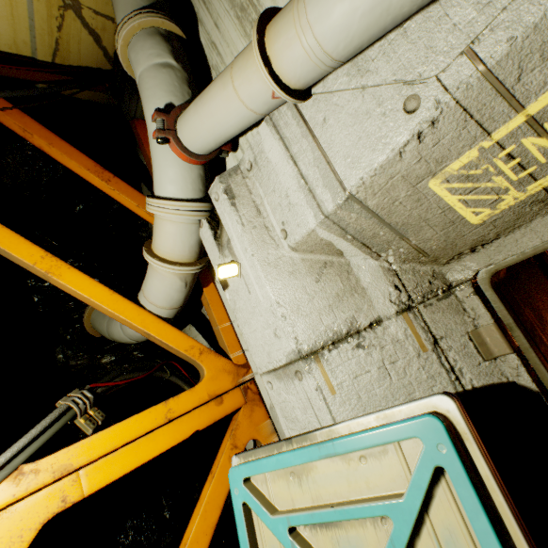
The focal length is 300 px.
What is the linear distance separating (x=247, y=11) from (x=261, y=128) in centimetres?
113

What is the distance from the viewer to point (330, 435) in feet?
5.91

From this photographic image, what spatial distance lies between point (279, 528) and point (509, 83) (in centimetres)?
249

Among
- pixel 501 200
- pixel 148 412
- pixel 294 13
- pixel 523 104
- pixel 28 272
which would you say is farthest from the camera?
pixel 28 272

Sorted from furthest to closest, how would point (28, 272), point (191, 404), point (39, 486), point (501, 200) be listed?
point (28, 272) → point (191, 404) → point (39, 486) → point (501, 200)

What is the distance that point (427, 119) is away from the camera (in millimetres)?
1314

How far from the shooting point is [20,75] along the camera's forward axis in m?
3.77

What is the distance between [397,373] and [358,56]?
5.95 ft

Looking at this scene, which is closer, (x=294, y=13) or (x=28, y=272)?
(x=294, y=13)

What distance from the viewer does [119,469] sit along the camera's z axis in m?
2.51

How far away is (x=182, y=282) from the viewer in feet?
9.95

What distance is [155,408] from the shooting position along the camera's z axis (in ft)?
9.30

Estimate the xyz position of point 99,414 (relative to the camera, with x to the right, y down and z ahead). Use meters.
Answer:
(-1.60, 1.29, 2.81)

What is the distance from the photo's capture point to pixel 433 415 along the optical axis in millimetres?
1395

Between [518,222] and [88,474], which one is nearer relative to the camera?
[518,222]

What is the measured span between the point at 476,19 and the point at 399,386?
1854 mm

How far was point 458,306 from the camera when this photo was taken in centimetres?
185

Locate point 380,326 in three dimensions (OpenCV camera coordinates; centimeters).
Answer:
(71, 34, 197)

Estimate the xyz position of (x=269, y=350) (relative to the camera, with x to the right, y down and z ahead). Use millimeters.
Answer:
(-30, 601, 2375)

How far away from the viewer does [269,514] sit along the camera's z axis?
1.84m

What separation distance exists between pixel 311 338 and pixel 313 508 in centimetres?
96

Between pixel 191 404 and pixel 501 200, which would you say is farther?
pixel 191 404

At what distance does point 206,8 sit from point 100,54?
2.24 metres
